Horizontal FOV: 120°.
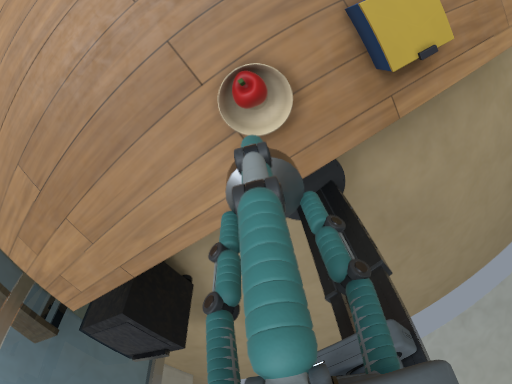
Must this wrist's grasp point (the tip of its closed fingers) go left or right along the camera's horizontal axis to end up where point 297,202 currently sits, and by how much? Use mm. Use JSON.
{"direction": "right", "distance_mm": 25}

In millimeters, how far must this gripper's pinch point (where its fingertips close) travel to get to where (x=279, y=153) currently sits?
35

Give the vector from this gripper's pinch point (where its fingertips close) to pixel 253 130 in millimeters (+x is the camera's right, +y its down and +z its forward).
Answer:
(-13, -135, 332)

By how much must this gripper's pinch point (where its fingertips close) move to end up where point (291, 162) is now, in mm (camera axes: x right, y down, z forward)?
(19, -26, 3)

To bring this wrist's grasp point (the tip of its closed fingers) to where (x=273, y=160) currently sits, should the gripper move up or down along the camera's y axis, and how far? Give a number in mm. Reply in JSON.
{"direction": "up", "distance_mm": 27}

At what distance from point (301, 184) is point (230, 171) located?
0.177ft

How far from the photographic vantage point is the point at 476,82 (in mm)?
1198

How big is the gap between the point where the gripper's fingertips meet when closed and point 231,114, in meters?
0.373

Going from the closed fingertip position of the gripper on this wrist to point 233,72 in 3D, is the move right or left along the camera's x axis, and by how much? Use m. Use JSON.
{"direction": "left", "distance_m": 0.051}

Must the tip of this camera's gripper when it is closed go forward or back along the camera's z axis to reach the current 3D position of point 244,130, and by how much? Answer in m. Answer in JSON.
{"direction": "forward", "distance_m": 0.325}

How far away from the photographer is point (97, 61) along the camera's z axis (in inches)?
16.83

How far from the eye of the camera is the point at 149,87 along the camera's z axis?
18.79 inches

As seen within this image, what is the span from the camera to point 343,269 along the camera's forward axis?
12.3 centimetres

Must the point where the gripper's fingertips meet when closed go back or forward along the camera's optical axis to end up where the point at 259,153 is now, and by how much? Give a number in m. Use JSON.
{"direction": "back", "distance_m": 0.053}

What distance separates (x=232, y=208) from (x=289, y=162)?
0.056 metres

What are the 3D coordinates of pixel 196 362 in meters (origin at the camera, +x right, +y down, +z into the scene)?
(-0.938, 2.689, 3.125)

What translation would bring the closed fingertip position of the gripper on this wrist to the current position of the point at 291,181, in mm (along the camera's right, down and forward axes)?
(18, -12, 0)

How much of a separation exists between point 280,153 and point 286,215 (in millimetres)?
50

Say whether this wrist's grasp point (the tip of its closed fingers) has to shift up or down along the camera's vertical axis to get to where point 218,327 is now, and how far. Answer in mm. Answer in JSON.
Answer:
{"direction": "down", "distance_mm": 66}

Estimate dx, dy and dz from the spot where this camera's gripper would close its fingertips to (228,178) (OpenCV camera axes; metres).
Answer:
(-0.028, -0.014, 0.002)
